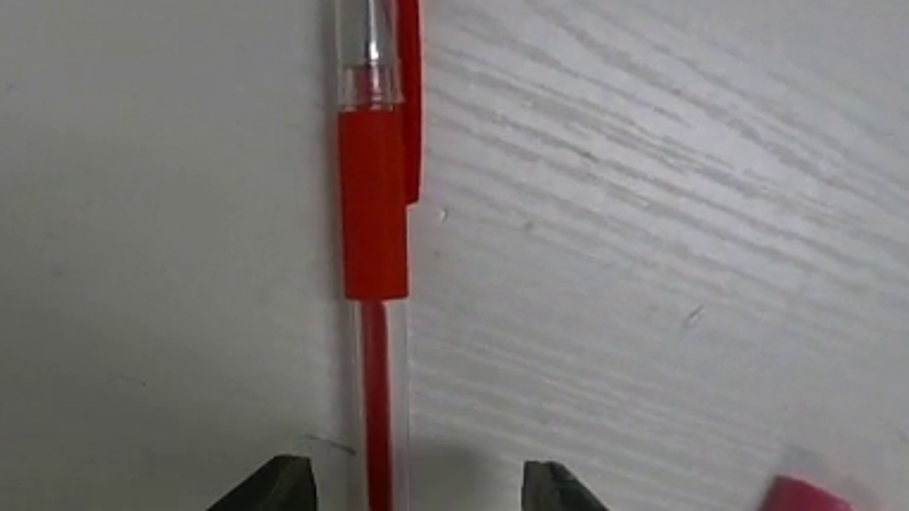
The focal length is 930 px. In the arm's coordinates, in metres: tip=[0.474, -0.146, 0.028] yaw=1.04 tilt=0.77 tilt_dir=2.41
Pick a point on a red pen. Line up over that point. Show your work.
Red pen: at (379, 43)
Going straight down, the gripper lands at: (407, 464)
Error right in the image ≈ -0.004 m
Error up in the image ≈ 0.068 m
Image right, in the arm's axes = (cos(yaw), sin(yaw)) = (cos(1.04), sin(1.04)) = (0.506, 0.862)
Image up, in the arm's axes = (-sin(yaw), cos(yaw)) = (-0.862, 0.506)
Move = error right · image right + error up · image up = -0.004 · (0.506, 0.862) + 0.068 · (-0.862, 0.506) = (-0.061, 0.031) m
Target = tip + move = (0.474, -0.146) + (-0.061, 0.031) = (0.413, -0.115) m
Length of the move = √((-0.061)² + 0.031²) = 0.068 m
Already lined up (within 0.02 m)? 0.068 ≥ 0.02, so no
